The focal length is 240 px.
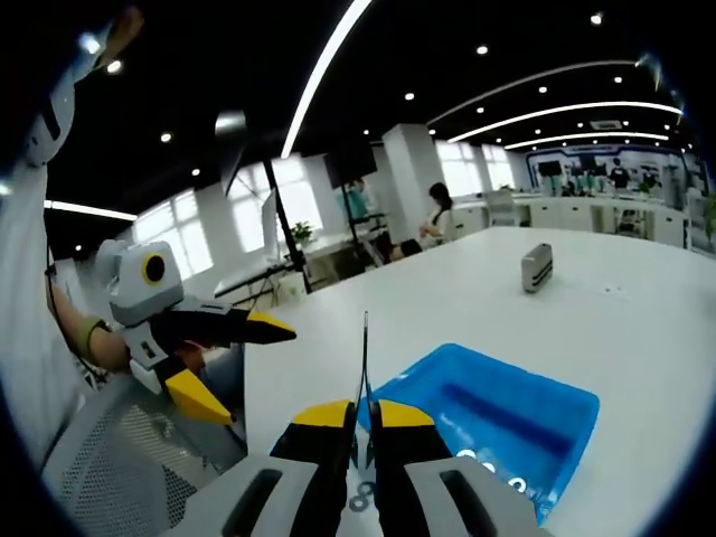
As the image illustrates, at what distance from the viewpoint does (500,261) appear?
554mm

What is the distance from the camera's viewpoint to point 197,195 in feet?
10.68

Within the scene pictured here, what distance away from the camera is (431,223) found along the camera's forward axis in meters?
2.24

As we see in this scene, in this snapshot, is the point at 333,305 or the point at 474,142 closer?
the point at 333,305

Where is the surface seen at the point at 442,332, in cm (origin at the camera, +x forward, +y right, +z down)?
(33.7, 12.3, 7.0)

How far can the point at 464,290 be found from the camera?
1.488ft

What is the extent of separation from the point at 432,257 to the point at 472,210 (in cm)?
263.6

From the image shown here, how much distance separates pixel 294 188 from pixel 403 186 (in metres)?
1.99

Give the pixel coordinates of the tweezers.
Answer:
(366,352)

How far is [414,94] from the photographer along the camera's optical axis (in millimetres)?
2605

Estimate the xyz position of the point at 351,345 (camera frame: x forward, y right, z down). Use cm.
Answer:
(37.6, -1.5, 9.6)

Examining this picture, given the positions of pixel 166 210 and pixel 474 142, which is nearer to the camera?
pixel 166 210

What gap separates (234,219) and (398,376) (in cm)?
429.4

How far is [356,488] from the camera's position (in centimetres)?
14.1

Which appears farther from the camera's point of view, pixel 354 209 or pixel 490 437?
pixel 354 209

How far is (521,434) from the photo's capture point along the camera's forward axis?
0.14 meters

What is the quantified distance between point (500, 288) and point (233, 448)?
0.51 metres

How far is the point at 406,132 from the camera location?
11.163ft
